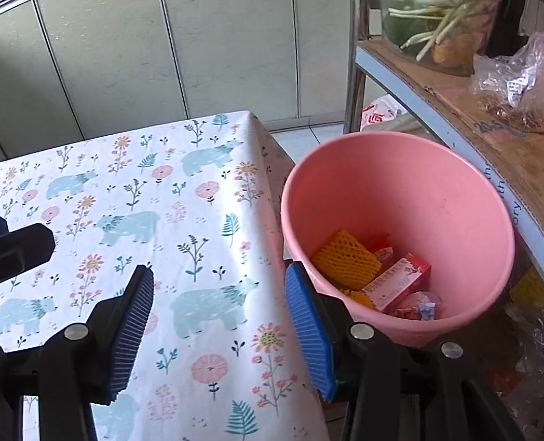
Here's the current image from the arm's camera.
**Question:** What distance separates the spot at 276,70 from the camera in cm? Round it. Reply in plain English.
**Answer:** I'd say 99 cm.

**Question:** What is the depth value of the spot at 187,65 in cm? Round it. Reply in plain English.
**Answer:** 90 cm or so.

**Question:** What's the depth to the spot at 273,18 in cm? Round it. Reply in plain English.
**Answer:** Somewhere near 85 cm.

